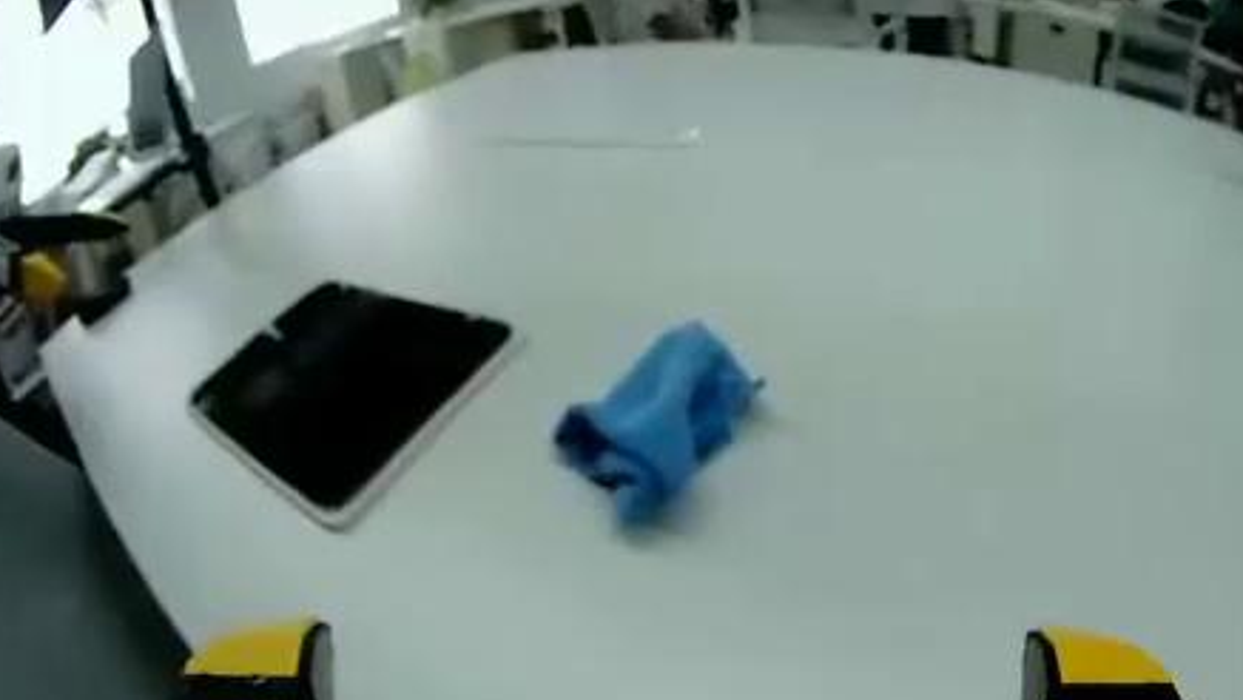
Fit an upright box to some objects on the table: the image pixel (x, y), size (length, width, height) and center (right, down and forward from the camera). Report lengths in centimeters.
- blue cloth: [684, 399]; [9.3, 6.3, 3.2]; [2.0, 3.1, 26.3] cm

